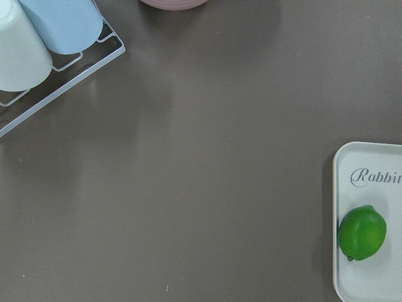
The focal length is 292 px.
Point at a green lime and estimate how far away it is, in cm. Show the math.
Location: (363, 232)
Edge pixels: (341, 250), (380, 216)
Size in pixels = √((380 - 341)² + (250 - 216)²) = 52 px
Physical size ≈ 6.5 cm
Distance = focal length × physical size / size in pixels = 292 × 6.5 / 52 = 36.5 cm
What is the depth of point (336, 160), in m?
0.408
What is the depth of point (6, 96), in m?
0.409
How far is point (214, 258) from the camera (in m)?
0.388
